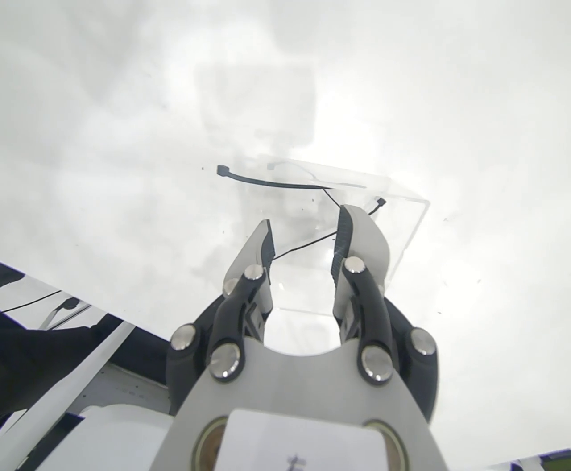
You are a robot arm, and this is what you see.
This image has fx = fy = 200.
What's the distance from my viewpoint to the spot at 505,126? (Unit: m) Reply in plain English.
Relative to the camera, the spot at 505,126 sits at a depth of 0.126 metres.
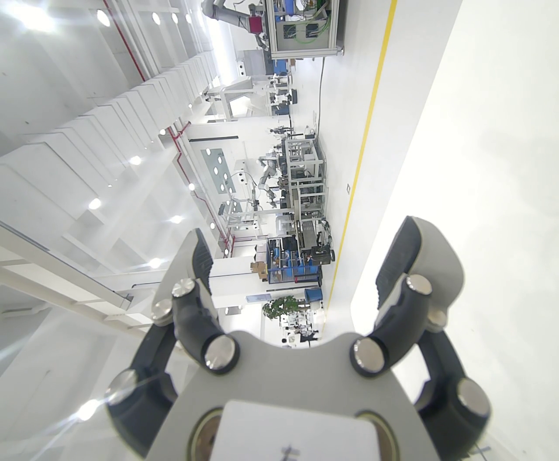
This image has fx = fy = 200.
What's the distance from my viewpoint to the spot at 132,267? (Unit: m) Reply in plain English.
Relative to the camera, the spot at 132,267 sits at a depth of 4.541 metres.
